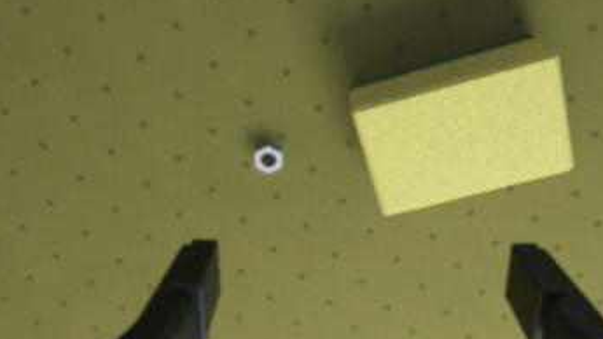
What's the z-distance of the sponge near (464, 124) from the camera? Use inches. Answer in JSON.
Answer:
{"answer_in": 9.4}
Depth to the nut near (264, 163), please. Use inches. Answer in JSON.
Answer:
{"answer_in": 11.1}
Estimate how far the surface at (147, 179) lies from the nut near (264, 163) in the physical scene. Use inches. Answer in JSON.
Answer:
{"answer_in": 2.5}
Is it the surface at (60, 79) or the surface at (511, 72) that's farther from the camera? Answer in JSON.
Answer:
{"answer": "surface at (60, 79)"}
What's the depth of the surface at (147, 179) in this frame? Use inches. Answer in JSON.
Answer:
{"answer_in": 11.6}
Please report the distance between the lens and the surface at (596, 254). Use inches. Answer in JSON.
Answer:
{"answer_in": 12.0}
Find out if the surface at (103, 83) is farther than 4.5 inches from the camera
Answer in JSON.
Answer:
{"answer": true}
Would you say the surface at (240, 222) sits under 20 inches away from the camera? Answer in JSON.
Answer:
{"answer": true}
